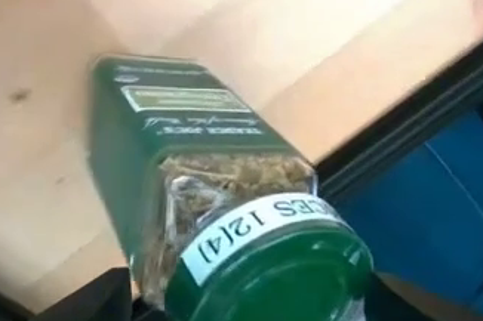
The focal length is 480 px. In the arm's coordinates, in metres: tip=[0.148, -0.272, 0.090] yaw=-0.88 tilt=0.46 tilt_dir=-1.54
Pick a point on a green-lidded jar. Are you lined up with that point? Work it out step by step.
Green-lidded jar: pixel (252, 262)
Where the gripper would land: (236, 292)
Gap right in the picture ≈ -0.003 m
Gap up in the picture ≈ 0.018 m
Picture right, in the arm's axes = (cos(yaw), sin(yaw)) = (cos(-0.88), sin(-0.88)) = (0.637, -0.771)
Picture up, in the arm's axes = (-sin(yaw), cos(yaw)) = (0.771, 0.637)
Move = gap right × picture right + gap up × picture up = -0.003 × (0.637, -0.771) + 0.018 × (0.771, 0.637) = (0.012, 0.014) m
Target = tip + move = (0.148, -0.272) + (0.012, 0.014) = (0.160, -0.258) m
Distance to move = √(0.012² + 0.014²) = 0.018 m
Lined up (within 0.02 m)? 0.018 < 0.02, so yes
